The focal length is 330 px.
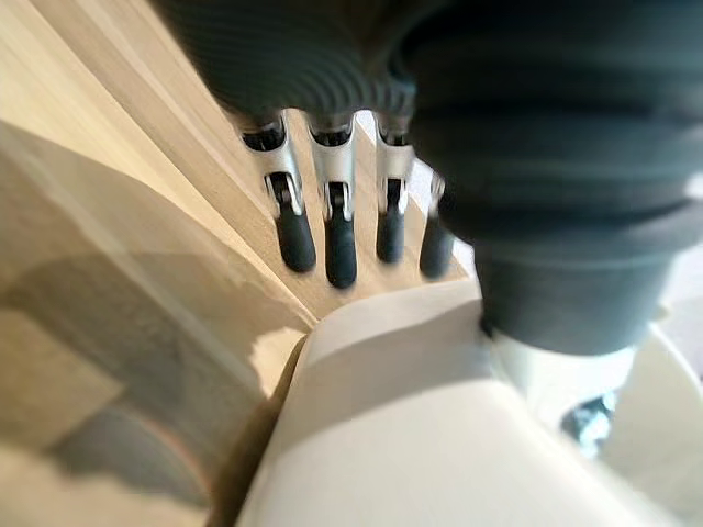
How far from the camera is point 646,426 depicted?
7.5cm

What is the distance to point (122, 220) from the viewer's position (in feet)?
0.23

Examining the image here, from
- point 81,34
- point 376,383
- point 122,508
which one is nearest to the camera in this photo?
point 122,508

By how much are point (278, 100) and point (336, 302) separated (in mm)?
88

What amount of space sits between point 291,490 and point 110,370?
0.04m

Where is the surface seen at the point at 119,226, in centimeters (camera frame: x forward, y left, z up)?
(6.9, 5.0, 1.0)

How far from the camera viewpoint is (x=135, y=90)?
101 millimetres

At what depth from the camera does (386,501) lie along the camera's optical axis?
0.05 m

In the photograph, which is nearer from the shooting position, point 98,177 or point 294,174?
point 98,177

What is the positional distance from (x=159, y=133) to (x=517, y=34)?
0.10 meters

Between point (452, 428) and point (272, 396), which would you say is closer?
point (452, 428)

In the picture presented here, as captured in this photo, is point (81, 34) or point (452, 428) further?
point (81, 34)

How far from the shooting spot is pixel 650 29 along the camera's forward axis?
1.61 inches

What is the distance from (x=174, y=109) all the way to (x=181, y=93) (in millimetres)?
10

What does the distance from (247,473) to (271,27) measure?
80 millimetres

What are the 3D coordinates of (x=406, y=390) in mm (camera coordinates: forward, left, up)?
(63, -9, -22)

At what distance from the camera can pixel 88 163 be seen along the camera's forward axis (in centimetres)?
7.2

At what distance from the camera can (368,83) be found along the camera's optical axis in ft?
0.23

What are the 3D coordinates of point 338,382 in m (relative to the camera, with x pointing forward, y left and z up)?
(0.069, 0.004, -0.023)

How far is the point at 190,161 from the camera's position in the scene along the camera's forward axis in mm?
107

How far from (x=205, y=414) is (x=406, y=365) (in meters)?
0.04

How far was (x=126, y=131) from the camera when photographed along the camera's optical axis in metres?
0.09

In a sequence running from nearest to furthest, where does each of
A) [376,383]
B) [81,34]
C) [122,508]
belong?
[122,508], [376,383], [81,34]
